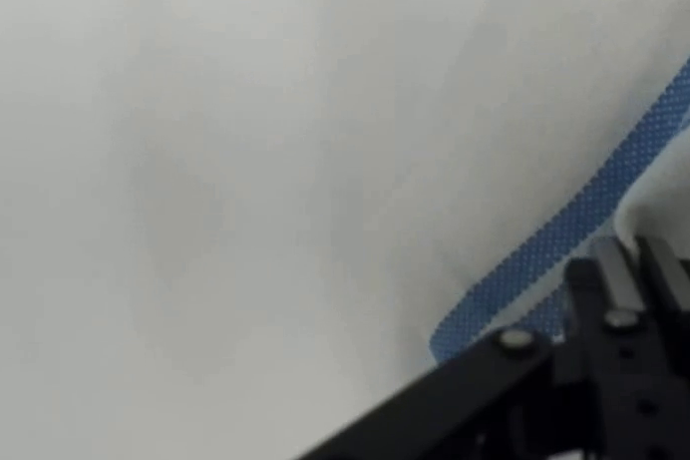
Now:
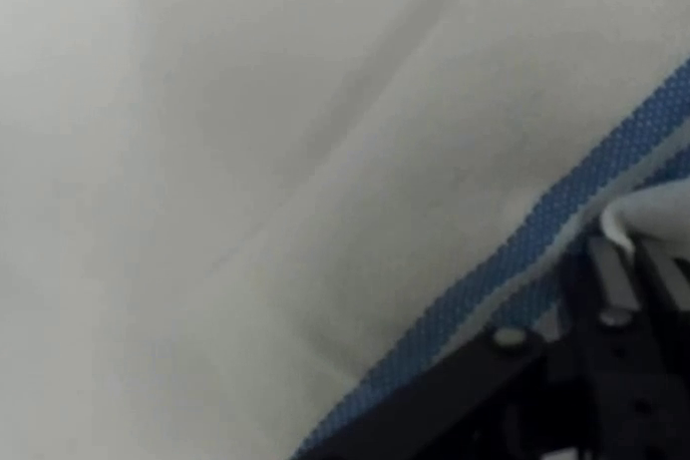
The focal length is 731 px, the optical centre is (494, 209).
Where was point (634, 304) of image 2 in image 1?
on the gripper
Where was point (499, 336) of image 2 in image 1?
on the gripper
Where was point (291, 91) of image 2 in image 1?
out of view
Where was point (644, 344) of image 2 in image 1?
on the gripper
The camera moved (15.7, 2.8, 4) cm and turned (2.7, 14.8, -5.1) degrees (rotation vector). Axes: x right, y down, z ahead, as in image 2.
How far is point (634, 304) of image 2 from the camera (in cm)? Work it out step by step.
Same point in image 1: it moves with the camera, so can't triangulate
Depth by eye ≈ 13.6 cm
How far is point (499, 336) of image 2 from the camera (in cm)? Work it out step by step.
Same point in image 1: it moves with the camera, so can't triangulate
Depth by eye ≈ 11.9 cm
